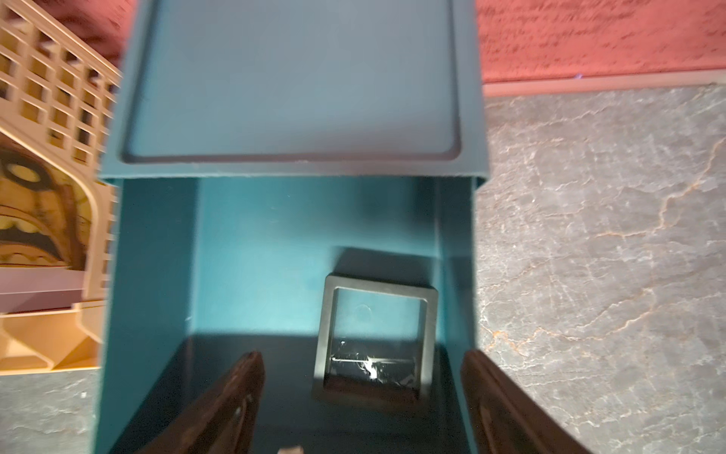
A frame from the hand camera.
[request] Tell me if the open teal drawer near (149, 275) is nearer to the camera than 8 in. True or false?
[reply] true
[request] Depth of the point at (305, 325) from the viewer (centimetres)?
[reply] approx. 17.7 cm
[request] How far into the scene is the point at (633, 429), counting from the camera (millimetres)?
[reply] approx. 275 mm
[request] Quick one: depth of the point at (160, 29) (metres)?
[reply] approx. 0.138 m
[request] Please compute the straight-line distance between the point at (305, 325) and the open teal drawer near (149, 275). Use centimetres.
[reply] approx. 9.8 cm
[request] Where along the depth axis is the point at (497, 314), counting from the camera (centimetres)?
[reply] approx. 30.6 cm
